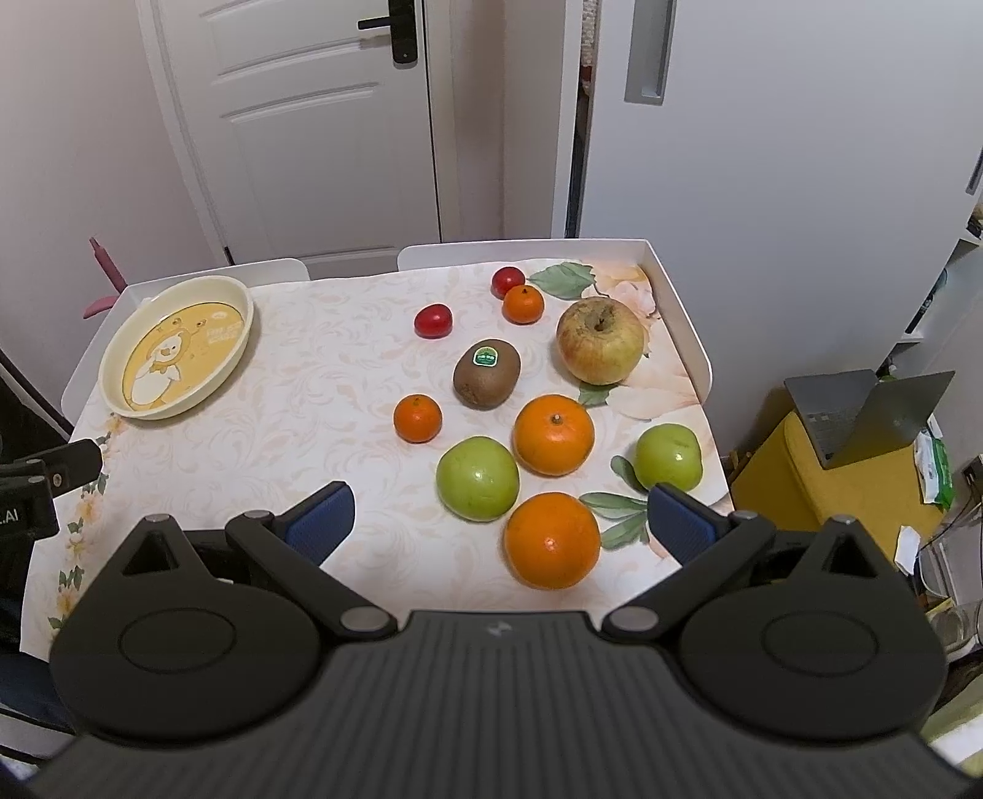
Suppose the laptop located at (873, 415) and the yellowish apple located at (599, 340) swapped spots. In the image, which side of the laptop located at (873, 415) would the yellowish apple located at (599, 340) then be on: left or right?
Right.

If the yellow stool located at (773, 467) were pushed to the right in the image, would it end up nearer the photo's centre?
No.

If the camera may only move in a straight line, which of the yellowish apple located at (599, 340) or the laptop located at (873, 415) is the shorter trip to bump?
The yellowish apple.

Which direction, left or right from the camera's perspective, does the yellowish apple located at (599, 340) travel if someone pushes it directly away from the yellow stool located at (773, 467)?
Left.

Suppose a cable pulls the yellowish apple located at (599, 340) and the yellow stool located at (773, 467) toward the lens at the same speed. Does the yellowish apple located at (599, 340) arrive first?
Yes.

